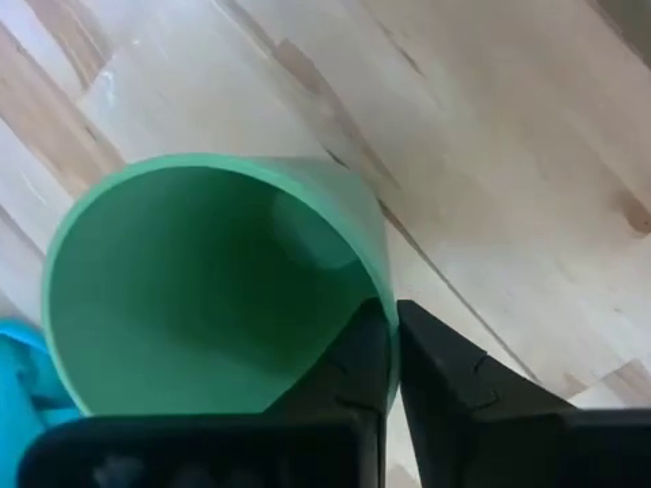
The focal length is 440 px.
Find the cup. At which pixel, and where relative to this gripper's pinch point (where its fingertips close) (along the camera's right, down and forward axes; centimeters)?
(210,283), offset (-6.1, -0.4, 5.8)

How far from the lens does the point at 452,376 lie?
6.9 cm

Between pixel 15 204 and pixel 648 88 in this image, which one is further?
pixel 15 204

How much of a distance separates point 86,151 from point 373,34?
0.567 ft

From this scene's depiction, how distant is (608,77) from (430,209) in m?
0.092

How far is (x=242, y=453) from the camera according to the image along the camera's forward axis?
0.116 feet

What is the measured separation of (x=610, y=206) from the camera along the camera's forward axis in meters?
0.183

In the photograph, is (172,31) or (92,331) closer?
(92,331)

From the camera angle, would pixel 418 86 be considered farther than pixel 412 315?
Yes

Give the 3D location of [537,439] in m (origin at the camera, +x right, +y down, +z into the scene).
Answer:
(0.022, 0.021, 0.045)

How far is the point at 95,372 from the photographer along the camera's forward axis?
119 millimetres

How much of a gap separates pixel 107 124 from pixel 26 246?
3.98 inches

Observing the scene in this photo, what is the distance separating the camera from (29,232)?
0.931ft

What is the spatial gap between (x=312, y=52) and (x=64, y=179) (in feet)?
0.543

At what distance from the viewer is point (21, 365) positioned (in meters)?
0.286

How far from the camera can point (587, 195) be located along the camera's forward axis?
18.5 centimetres

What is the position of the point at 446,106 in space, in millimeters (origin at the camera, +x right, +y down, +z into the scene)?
(55, -62, 195)

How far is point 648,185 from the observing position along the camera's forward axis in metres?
0.177
